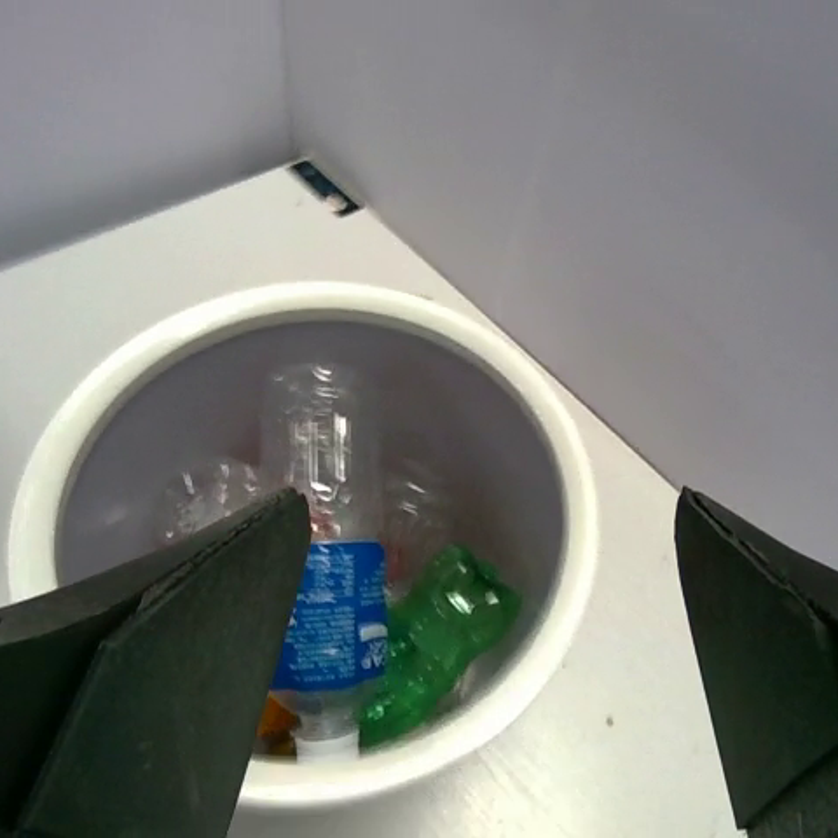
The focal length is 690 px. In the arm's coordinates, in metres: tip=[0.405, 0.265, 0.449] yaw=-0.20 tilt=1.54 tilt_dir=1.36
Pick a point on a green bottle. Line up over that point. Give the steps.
Green bottle: pixel (460, 610)
Going straight down, the gripper lands at: (396, 806)
Error right in the picture ≈ 0.017 m
Error up in the picture ≈ 0.069 m
Picture right, in the arm's axes = (cos(yaw), sin(yaw)) = (cos(-0.20), sin(-0.20)) = (0.980, -0.199)
Picture up, in the arm's axes = (-sin(yaw), cos(yaw)) = (0.199, 0.980)
Move = error right * picture right + error up * picture up = 0.017 * (0.980, -0.199) + 0.069 * (0.199, 0.980) = (0.030, 0.064) m
Target = tip + move = (0.405, 0.265) + (0.030, 0.064) = (0.435, 0.329) m
Length of the move = sqrt(0.030^2 + 0.064^2) = 0.071 m
Lined up already (within 0.02 m)? 0.071 >= 0.02, so no
